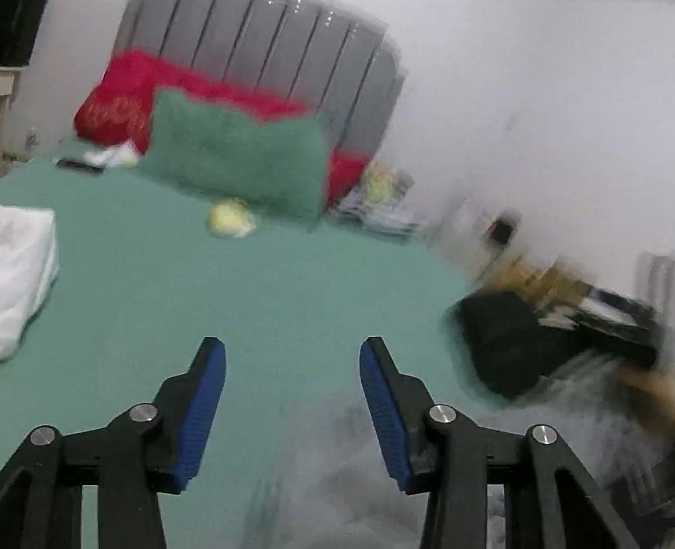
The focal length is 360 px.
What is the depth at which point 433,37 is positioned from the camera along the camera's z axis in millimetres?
1715

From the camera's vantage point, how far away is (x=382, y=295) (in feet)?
2.812

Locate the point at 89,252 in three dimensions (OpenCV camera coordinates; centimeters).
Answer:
(-43.9, -3.4, 52.3)

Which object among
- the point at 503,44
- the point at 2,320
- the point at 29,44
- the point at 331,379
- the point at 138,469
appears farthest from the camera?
the point at 503,44

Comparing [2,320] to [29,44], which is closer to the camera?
[2,320]

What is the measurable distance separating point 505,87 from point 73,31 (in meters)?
2.649

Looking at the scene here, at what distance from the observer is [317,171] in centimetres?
110.3

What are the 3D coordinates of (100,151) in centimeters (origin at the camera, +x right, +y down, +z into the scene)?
(-79.5, -41.5, 96.1)

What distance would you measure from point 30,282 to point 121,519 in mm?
446

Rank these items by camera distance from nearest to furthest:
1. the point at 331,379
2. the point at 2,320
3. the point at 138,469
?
the point at 138,469, the point at 2,320, the point at 331,379

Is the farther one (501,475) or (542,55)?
(542,55)

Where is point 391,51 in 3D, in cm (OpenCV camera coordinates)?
(32.6, -118.0, 163.3)

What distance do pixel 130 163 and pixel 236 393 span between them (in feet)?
3.146

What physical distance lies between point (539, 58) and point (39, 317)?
10.111 feet

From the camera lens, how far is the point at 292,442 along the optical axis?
1.273 feet

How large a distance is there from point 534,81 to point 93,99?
278.2 centimetres

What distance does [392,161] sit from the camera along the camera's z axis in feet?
6.690

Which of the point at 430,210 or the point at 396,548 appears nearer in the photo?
the point at 396,548

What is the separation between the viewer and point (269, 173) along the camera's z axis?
105.4 centimetres

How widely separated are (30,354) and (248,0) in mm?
1713

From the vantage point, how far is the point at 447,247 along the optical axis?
2.325 meters

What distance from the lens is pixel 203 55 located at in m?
1.360

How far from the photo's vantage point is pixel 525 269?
1.980m
